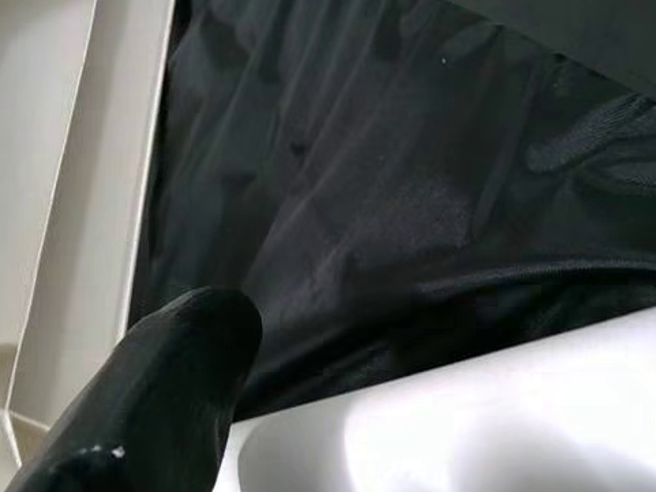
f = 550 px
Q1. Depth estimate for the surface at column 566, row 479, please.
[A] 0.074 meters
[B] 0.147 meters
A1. A

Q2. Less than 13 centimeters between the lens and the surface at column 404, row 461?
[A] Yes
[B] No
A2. A

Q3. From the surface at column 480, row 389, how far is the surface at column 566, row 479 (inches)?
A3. 0.6 inches

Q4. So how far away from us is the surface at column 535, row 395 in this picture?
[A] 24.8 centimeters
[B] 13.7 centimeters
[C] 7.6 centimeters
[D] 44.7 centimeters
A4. C

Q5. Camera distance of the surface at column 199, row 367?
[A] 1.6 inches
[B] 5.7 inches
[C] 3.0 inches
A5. C

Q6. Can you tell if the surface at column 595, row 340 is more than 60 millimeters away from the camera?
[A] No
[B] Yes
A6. B

